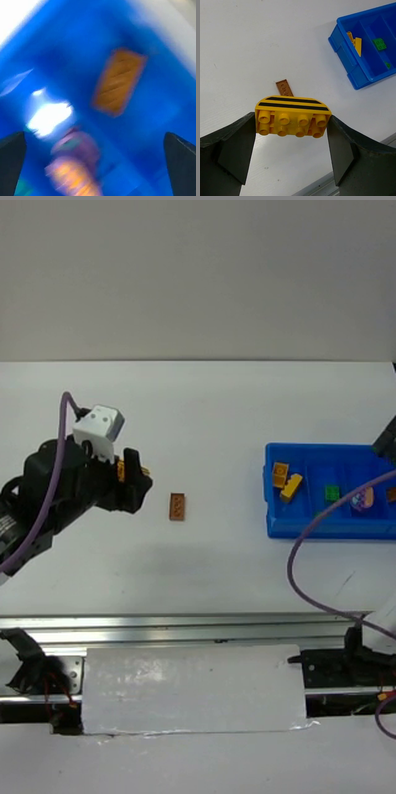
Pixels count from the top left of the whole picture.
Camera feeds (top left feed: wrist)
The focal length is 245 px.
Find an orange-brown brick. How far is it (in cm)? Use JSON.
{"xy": [118, 81], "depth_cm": 24.6}
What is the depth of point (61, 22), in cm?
20.7
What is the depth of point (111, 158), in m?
0.28
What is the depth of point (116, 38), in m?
0.25
